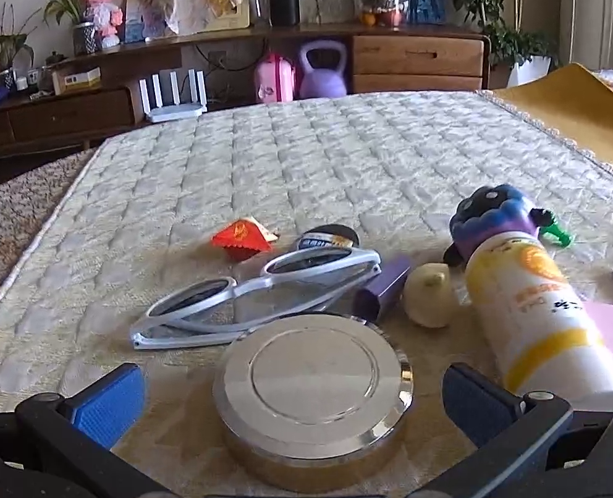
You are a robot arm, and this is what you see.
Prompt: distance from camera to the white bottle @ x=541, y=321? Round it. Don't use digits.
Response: Six inches.

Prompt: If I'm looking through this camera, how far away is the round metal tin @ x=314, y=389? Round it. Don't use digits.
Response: Six inches.

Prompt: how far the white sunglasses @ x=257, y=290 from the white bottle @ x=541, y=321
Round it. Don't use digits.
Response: Five inches.

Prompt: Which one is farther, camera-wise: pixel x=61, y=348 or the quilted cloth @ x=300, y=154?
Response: The quilted cloth @ x=300, y=154.

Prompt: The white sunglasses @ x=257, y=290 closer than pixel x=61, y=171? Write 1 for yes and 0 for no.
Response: 1

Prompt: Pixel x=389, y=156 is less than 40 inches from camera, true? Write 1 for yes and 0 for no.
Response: 1

